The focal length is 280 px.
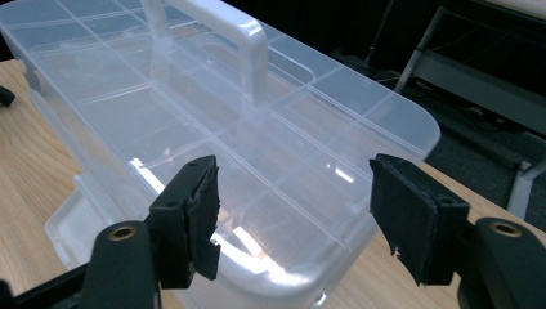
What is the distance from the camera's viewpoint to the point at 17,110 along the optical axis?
0.385 m

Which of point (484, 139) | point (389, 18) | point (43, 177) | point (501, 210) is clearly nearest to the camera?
point (43, 177)

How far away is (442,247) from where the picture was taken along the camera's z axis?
7.1 cm

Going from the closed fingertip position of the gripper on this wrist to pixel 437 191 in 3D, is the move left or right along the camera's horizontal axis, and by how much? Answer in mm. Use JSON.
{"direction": "right", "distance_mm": 36}

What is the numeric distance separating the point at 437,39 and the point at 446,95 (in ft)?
1.548

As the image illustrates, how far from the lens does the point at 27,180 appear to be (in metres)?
0.312

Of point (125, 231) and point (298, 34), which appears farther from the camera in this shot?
point (298, 34)

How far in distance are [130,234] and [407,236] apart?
0.074m

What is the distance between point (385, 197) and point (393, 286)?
0.246 m

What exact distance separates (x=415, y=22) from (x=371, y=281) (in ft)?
6.215

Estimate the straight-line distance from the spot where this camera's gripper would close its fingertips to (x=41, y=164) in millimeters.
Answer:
356

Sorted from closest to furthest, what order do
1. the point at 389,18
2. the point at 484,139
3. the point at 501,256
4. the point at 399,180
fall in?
the point at 501,256 → the point at 399,180 → the point at 484,139 → the point at 389,18

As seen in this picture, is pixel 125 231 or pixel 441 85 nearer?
pixel 125 231

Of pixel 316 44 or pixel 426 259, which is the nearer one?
pixel 426 259

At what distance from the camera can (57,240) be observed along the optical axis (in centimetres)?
26.7

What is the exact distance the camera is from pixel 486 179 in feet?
4.524

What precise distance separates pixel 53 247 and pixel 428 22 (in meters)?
2.034

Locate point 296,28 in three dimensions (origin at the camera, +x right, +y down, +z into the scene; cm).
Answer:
(14.3, -73.7, 164.1)

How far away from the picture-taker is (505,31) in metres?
0.800

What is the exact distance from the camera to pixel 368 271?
296 millimetres

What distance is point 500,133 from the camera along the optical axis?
166.5 centimetres

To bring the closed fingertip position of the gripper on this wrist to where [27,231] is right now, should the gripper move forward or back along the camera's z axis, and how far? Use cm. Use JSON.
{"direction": "forward", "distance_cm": 16.2}

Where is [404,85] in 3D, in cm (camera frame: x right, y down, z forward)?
(73.8, -38.3, 155.4)

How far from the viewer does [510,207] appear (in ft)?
4.024

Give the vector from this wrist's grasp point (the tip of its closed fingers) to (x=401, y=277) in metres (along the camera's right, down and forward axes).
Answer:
(0.128, 0.124, 0.183)

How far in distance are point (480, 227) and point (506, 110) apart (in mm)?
1666

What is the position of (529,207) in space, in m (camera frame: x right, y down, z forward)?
(1.185, 0.247, 1.281)
